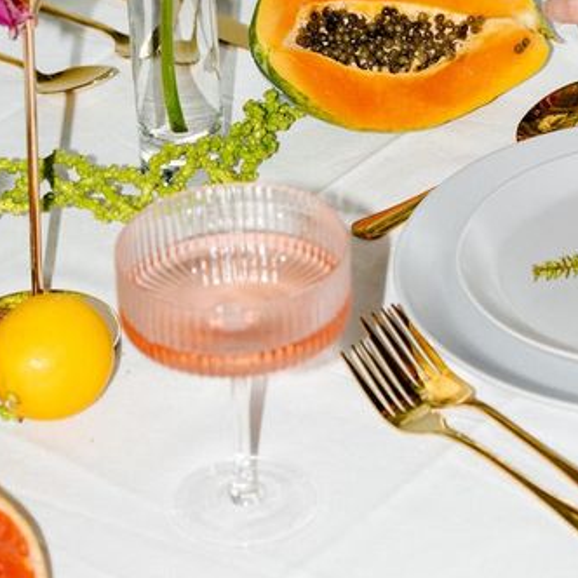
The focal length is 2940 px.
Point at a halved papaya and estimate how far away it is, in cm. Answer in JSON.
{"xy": [392, 40], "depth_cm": 154.8}
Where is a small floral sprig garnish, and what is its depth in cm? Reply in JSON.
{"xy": [114, 181], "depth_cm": 149.3}
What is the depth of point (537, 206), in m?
1.43
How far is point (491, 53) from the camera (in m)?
1.55
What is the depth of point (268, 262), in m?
1.26
